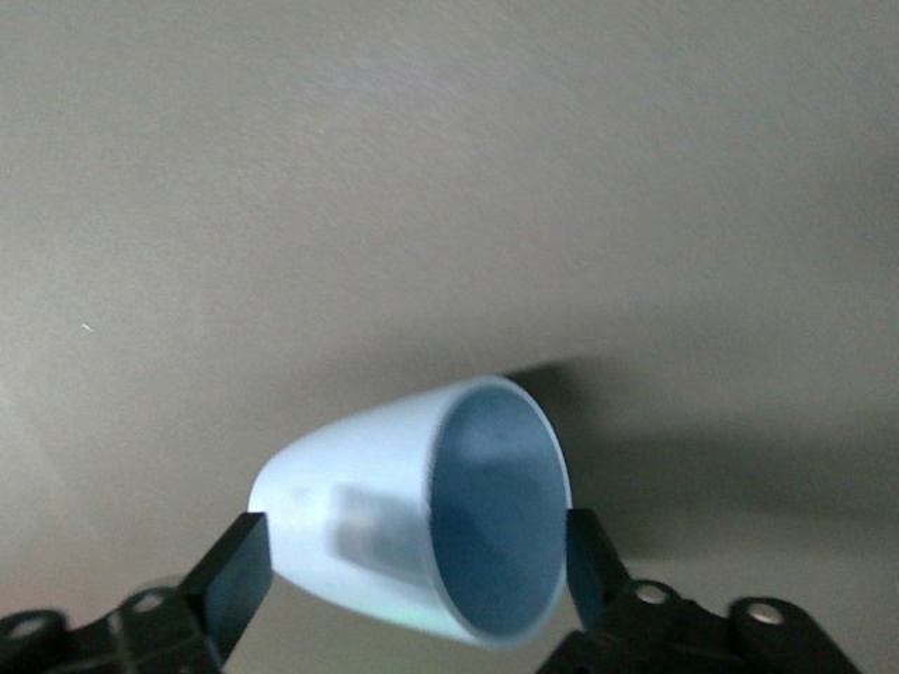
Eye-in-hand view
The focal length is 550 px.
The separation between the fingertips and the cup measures 2.8 cm.
